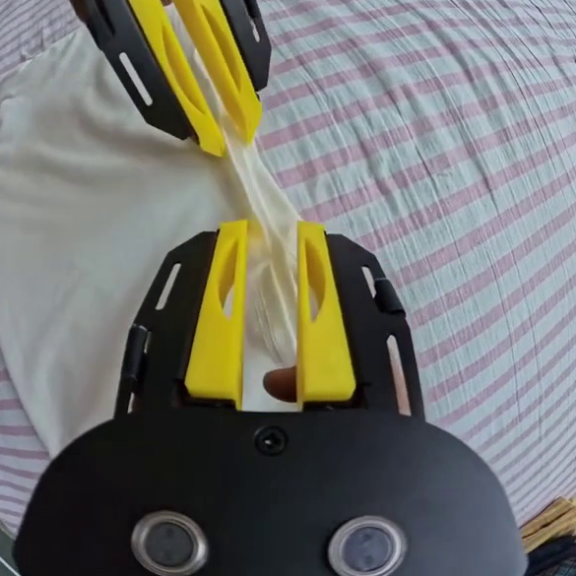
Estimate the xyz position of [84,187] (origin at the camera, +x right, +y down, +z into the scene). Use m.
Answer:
(-0.184, -0.081, 0.193)

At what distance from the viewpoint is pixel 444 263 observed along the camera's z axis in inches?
7.99

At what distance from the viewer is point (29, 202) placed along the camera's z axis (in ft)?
0.63

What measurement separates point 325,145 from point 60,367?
30.2cm

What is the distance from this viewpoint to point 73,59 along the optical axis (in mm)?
183

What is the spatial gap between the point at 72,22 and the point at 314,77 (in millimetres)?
351

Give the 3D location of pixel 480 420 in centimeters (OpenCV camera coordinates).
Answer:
(18.5, 13.8, 22.0)

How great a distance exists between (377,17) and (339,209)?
0.717 feet

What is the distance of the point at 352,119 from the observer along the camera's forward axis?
0.635 ft

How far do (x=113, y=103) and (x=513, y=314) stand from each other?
1.408 ft

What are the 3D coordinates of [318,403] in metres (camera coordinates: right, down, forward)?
(0.008, 0.029, 0.067)

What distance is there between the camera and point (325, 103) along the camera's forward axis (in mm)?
193

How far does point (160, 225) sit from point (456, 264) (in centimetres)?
23.6

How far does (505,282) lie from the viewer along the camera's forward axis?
20.6cm

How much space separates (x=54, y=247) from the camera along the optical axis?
0.19 m

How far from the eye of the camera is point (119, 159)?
0.622 ft

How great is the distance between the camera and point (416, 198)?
0.651ft

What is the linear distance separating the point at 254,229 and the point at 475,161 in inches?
7.98
